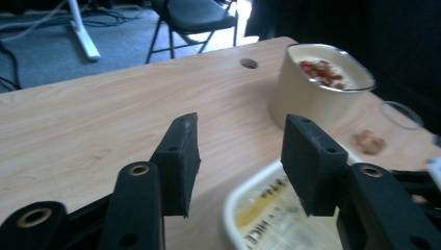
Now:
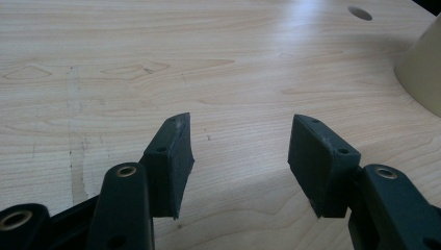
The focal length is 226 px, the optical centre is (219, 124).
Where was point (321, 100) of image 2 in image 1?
[214, 146]
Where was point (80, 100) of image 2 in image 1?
[58, 191]
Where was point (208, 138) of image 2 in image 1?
hidden
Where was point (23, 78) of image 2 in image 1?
[17, 186]
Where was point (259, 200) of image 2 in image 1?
[174, 222]
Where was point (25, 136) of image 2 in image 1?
hidden
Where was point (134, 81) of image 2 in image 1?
[90, 168]
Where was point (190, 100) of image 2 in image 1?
hidden
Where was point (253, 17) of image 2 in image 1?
[167, 92]
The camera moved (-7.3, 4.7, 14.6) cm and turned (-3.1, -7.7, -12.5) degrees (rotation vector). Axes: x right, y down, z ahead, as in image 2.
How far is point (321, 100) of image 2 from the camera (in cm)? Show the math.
Match in image 1: (214, 146)
Lens distortion: small
With the camera's turn undone = (214, 146) rotated by (3.1, 7.7, 12.5) degrees = (241, 136)
Parallax in x = 241 − 321 = -80 px
Pixels from centre = 241 − 219 = 22 px
Depth = (focal length × move right − pixels from centre × move ahead) ÷ parallax = (226 × (-7.3) − 22 × 14.6) ÷ (-80) = (-1649.8 − 321.2) ÷ (-80) = -1971 ÷ (-80) = 24.6 cm
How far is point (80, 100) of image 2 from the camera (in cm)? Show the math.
Match in image 1: (58, 191)
Lens distortion: small
With the camera's turn undone = (58, 191) rotated by (3.1, 7.7, 12.5) degrees = (93, 143)
Parallax in y = 143 − 100 = 43 px
Pixels from centre = 143 − 124 = 19 px
Depth = (focal length × move down − pixels from centre × move ahead) ÷ parallax = (226 × 4.7 − 19 × 14.6) ÷ 43 = (1062.2 − 277.4) ÷ 43 = 784.8 ÷ 43 = 18.3 cm
